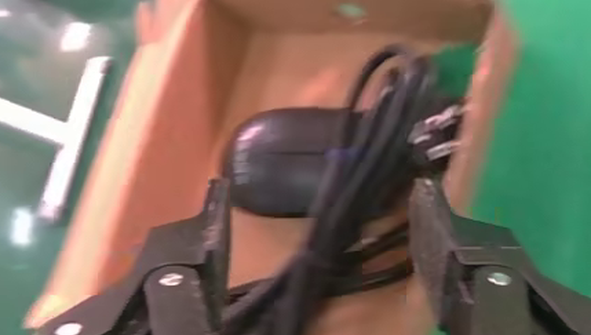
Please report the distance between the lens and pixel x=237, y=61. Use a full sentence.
The distance between the lens and pixel x=237, y=61 is 0.372 metres.

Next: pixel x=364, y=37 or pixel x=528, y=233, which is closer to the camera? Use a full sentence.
Between pixel x=364, y=37 and pixel x=528, y=233, the one closer to the camera is pixel x=528, y=233.

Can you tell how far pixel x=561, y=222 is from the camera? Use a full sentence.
From the viewpoint of this photo, pixel x=561, y=222 is 0.260 metres away.

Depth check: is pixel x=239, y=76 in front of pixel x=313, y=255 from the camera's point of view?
no

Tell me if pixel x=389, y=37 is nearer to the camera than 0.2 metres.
no

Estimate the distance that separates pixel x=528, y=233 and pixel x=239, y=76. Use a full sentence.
The distance of pixel x=528, y=233 from pixel x=239, y=76 is about 0.196 metres.

